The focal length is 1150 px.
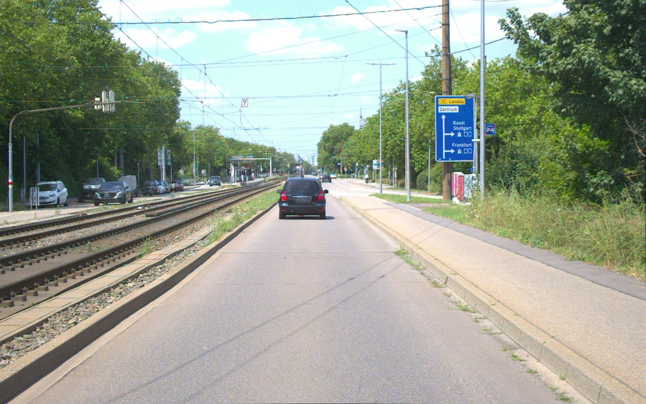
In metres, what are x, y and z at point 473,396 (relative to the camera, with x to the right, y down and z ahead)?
(1.11, 1.43, 8.36)

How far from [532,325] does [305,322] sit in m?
2.59

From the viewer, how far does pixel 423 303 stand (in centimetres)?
1446

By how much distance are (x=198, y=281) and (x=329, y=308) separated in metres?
4.15

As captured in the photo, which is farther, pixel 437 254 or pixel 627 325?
pixel 437 254

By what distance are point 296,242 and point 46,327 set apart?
16.3 metres

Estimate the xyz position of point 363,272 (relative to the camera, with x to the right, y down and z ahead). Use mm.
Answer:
(699, 1231, 19051)

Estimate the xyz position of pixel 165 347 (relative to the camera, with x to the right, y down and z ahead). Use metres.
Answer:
(-1.43, 1.37, 10.63)

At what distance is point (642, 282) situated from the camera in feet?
47.6

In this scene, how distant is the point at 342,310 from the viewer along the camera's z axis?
13.7 m

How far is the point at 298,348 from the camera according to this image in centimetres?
1061

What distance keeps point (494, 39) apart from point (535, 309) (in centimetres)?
2028

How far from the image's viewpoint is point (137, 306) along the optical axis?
13126 millimetres

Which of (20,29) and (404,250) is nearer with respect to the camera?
(404,250)

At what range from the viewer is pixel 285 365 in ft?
31.9

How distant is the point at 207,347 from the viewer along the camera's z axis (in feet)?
34.8

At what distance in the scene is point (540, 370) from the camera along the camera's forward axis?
9577mm

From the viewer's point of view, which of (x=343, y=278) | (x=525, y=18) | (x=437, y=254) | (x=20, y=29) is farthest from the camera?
(x=20, y=29)

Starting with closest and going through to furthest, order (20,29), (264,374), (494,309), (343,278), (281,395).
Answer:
1. (281,395)
2. (264,374)
3. (494,309)
4. (343,278)
5. (20,29)

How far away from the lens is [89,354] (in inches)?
395

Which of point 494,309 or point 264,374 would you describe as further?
point 494,309

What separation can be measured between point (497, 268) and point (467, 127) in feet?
143

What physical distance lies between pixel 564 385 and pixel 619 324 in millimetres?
2351
